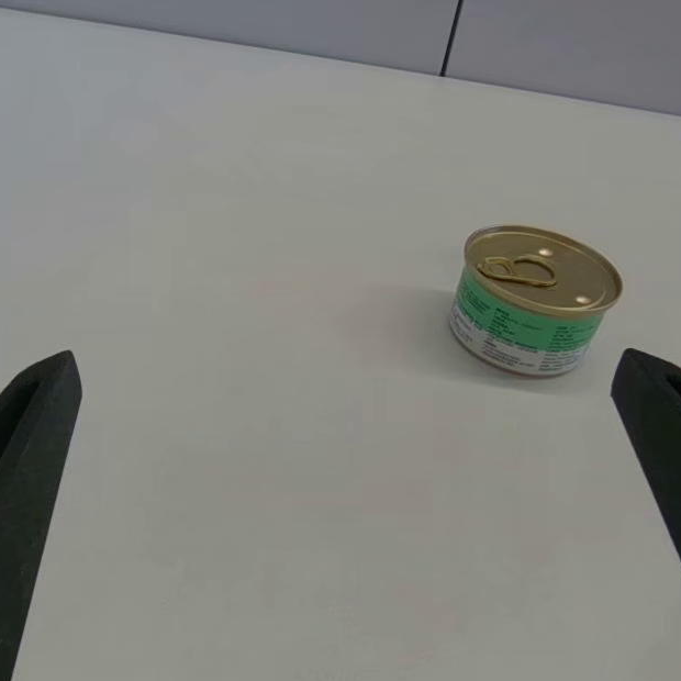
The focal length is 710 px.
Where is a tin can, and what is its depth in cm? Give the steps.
Location: (539, 300)
Endpoints: (458, 282), (601, 321)
Size in pixels = √((601 - 458)² + (321 - 282)²) = 148 px
True size ≈ 5.9 cm
Depth = focal length × true size / size in pixels = 710 × 5.9 / 148 = 28.3 cm
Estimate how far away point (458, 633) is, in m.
0.204
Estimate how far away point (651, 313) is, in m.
0.352
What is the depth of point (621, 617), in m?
0.215
